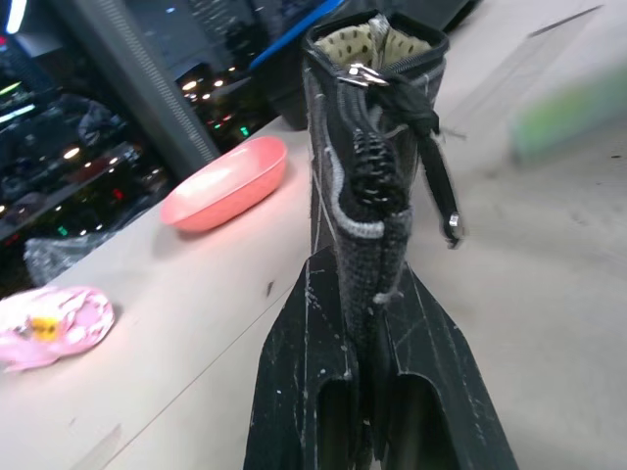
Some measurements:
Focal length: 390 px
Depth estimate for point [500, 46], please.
43.6 centimeters
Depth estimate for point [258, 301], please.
24.7 centimeters
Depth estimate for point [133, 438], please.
19.8 centimeters
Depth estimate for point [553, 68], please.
32.6 centimeters
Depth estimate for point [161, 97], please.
76.1 centimeters
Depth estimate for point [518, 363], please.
13.4 centimeters
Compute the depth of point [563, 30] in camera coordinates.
38.3 centimeters
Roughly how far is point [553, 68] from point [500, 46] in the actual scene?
13.3 centimeters
